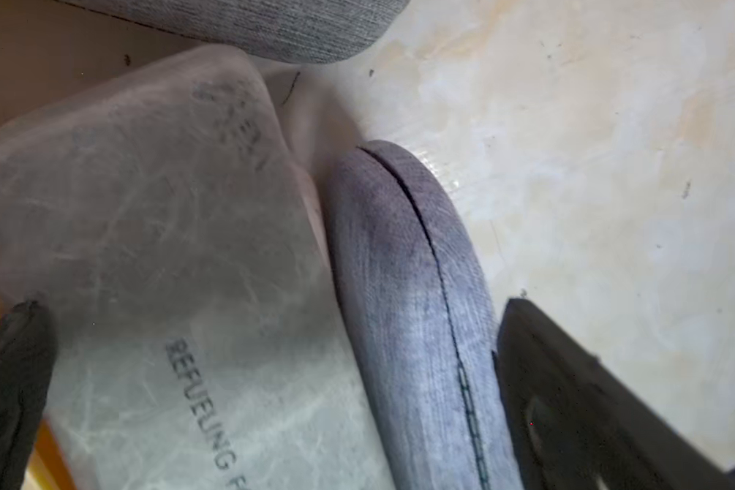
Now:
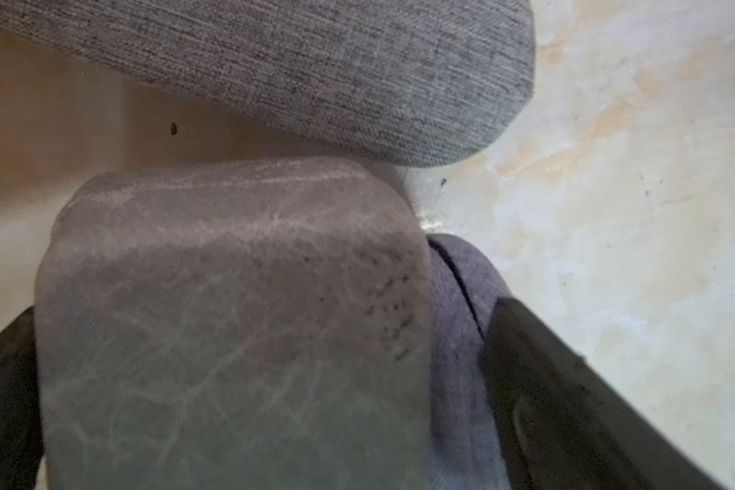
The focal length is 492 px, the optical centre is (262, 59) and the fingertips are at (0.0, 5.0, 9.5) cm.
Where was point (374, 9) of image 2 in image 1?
out of view
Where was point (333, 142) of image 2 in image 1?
[241, 42]
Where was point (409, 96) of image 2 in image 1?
out of view
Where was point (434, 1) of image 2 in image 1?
out of view
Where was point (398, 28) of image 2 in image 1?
out of view
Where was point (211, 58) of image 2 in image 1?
out of view
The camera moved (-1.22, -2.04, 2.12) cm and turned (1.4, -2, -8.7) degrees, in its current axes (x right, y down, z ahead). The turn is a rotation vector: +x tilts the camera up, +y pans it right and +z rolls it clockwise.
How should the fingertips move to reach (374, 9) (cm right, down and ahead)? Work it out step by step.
In image 1: out of view, so can't triangulate
Depth by eye ≈ 10.1 cm
Right of the camera = (x - centre x) * depth / focal length = (374 - 262) * 10.1 / 492 = 2.3 cm
Down from the camera = (y - centre y) * depth / focal length = (9 - 59) * 10.1 / 492 = -1.0 cm
From the fingertips = (right, down, depth) - fingertips = (2.3, -1.0, 10.1) - (0.0, 5.0, 9.5) = (2.3, -6.0, 0.6) cm
If I closed now, would that point be between the fingertips? no
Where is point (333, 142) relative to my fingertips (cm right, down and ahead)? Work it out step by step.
In image 1: (241, 42)
Lens distortion: small, but non-square pixels can throw off triangulation
Depth by eye ≈ 11.0 cm
Right of the camera ≈ 1.6 cm
Down from the camera ≈ 1.7 cm
From the fingertips = (right, down, depth) - fingertips = (1.6, 1.7, 11.0) - (0.0, 5.0, 9.5) = (1.6, -3.3, 1.5) cm
If I closed now, would that point be between the fingertips? no
